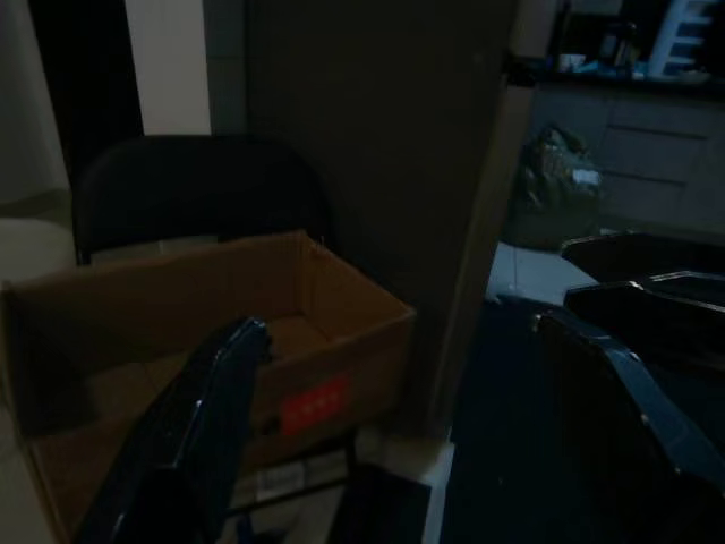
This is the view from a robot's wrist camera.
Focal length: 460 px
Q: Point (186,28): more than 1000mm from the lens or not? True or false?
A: False.
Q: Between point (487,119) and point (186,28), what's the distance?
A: 497mm.
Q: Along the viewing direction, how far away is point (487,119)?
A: 746mm.
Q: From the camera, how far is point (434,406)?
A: 1008mm.
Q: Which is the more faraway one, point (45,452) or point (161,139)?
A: Point (161,139).
